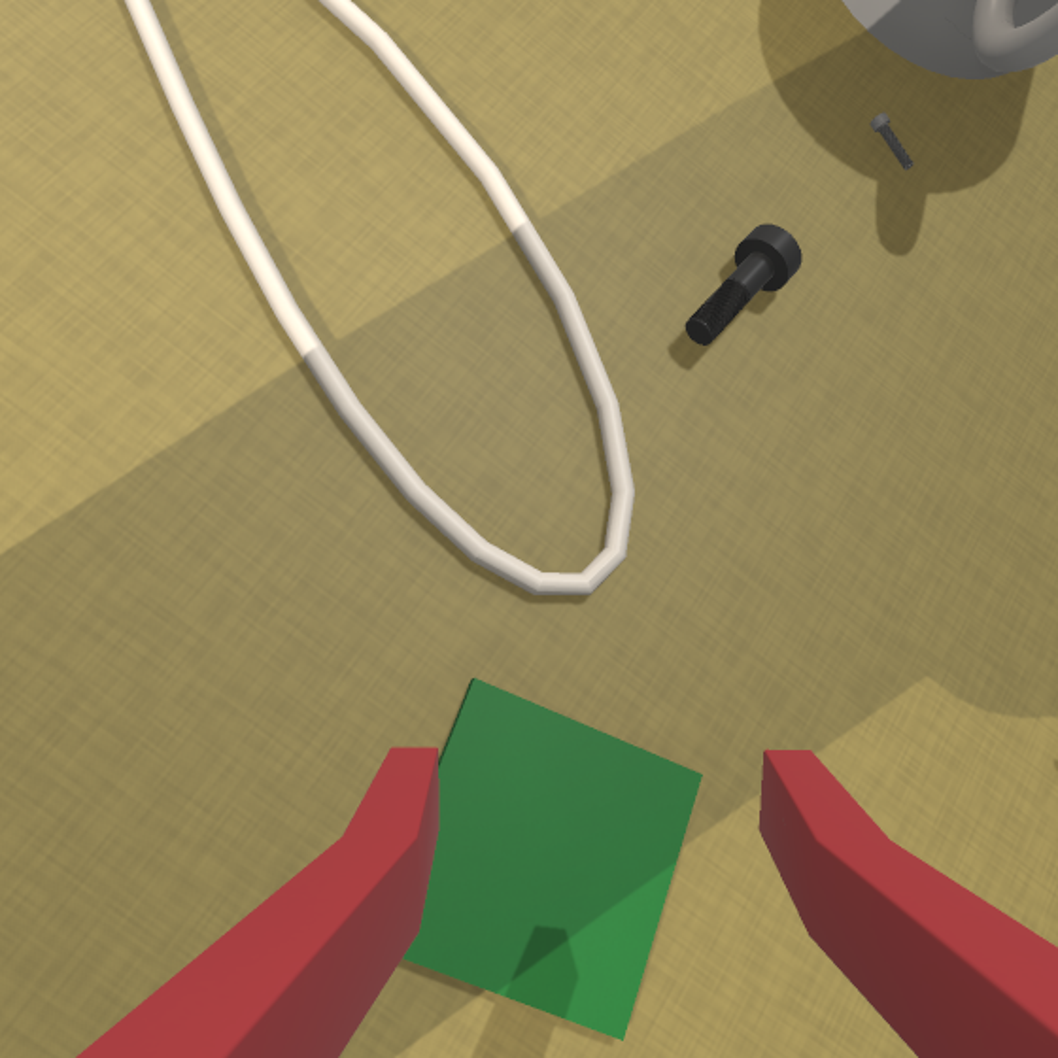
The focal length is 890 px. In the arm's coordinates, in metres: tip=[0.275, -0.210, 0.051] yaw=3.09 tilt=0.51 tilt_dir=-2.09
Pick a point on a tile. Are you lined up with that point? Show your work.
Tile: pixel (550, 858)
Where the gripper would land: (507, 779)
Offset right in the image ≈ 0.009 m
Offset up in the image ≈ -0.016 m
Image right, in the arm's axes = (cos(yaw), sin(yaw)) = (cos(3.09), sin(3.09)) = (-0.999, 0.052)
Image up, in the arm's axes = (-sin(yaw), cos(yaw)) = (-0.052, -0.999)
Move = offset right × image right + offset up × image up = 0.009 × (-0.999, 0.052) + (-0.016) × (-0.052, -0.999) = (-0.008, 0.016) m
Target = tip + move = (0.275, -0.210) + (-0.008, 0.016) = (0.267, -0.194) m
Length of the move = √((-0.008)² + 0.016²) = 0.018 m
Lined up (within 0.02 m)? 0.018 < 0.02, so yes
